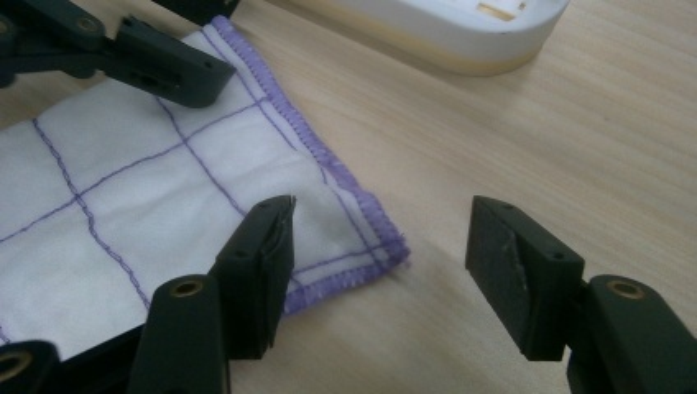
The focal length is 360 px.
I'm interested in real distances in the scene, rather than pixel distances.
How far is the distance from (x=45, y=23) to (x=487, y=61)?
15.1 cm

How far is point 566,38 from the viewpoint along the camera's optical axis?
0.160 metres

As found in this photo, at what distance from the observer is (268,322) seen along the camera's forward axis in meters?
0.073

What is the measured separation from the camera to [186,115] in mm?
151

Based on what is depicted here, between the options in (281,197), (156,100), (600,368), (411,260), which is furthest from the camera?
(156,100)

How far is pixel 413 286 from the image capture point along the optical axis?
12.6 cm

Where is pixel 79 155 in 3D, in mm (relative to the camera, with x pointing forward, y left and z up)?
(149, 113, 18)

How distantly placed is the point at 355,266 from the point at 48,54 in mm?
116

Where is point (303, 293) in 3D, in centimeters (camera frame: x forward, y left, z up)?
(12.2, 1.5, -3.3)

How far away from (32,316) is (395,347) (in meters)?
0.132

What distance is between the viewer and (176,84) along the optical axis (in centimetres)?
13.3

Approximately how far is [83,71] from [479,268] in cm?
14.0

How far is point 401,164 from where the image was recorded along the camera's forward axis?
14.2 cm

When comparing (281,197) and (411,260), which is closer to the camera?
(281,197)

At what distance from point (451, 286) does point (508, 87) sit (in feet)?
0.292

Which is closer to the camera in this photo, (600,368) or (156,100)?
(600,368)

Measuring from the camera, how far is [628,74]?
0.496ft

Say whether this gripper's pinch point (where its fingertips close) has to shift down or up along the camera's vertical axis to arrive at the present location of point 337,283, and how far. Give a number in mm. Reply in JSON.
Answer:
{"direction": "down", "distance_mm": 23}

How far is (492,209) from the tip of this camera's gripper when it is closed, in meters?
0.036

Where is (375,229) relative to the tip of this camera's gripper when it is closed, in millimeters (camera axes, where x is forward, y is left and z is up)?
(16, -1, -5)

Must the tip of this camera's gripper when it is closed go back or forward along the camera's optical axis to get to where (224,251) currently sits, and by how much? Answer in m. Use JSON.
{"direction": "back", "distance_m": 0.042}

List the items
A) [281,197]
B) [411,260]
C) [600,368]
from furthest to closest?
[411,260] > [281,197] > [600,368]

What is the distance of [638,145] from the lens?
5.50 inches

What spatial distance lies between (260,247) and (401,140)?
0.090 m

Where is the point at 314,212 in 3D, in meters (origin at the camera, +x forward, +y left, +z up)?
(0.113, 0.010, -0.005)

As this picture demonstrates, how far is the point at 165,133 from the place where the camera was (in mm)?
149
